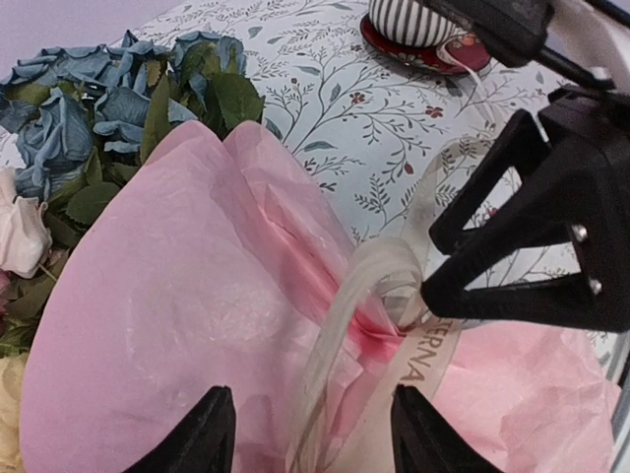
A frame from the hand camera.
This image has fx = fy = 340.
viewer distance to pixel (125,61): 16.5 centimetres.
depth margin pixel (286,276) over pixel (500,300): 5.3 centimetres.
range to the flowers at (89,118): 16.1 centimetres.
